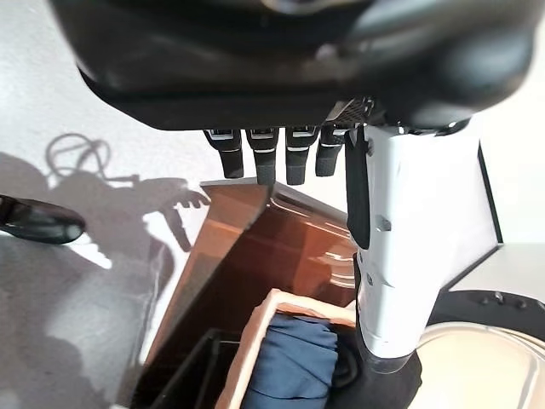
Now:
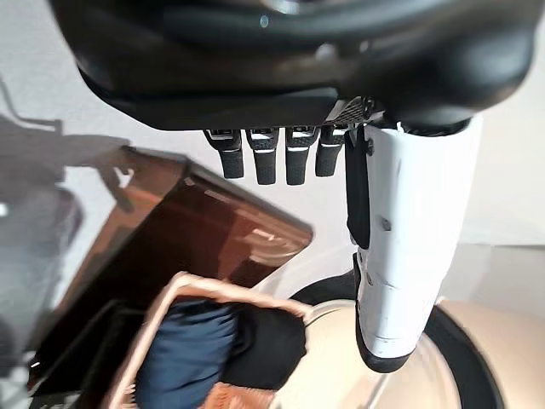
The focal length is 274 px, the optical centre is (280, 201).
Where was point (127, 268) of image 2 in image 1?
[218, 294]
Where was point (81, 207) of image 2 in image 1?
[170, 242]
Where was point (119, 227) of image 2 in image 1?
[203, 257]
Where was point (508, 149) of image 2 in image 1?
out of view
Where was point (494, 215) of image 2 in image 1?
out of view
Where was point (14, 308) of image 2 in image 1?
[124, 340]
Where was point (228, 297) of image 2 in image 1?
[324, 316]
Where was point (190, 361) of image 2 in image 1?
[294, 387]
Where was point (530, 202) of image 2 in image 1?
out of view
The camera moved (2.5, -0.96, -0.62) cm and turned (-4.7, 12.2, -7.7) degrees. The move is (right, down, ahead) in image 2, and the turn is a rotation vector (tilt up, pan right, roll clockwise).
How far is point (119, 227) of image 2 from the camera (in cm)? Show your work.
Same point in image 1: (203, 257)
Lens distortion: small
Without the rotation = (203, 257) rotated by (4.7, -12.2, 7.7) degrees = (130, 222)
Parallax in x = 130 − 119 = 11 px
Pixels from centre = 130 − 280 = -150 px
Depth = (focal length × move right − pixels from centre × move ahead) / parallax = (274 × 2.5 − (-150) × (-0.62)) / 11 = (685 − 93) / 11 = 592 / 11 = 53.8 cm
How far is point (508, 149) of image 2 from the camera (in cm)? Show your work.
Same point in image 1: out of view, so can't triangulate
Depth ≈ 103.0 cm
